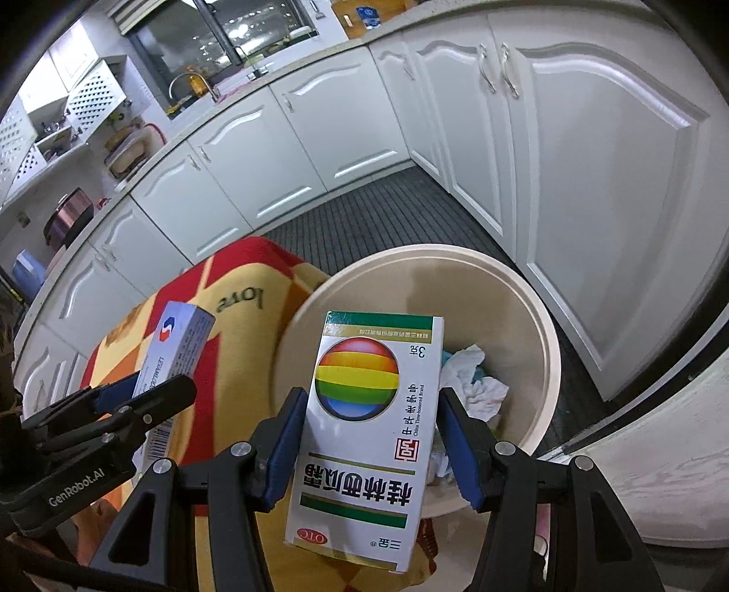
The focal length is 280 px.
1 cm wide hole, the rainbow globe pass or not

No.

Which of the cream waste bin and the rainbow globe is the camera farther from?

Out of the cream waste bin and the rainbow globe, the one further from the camera is the cream waste bin.

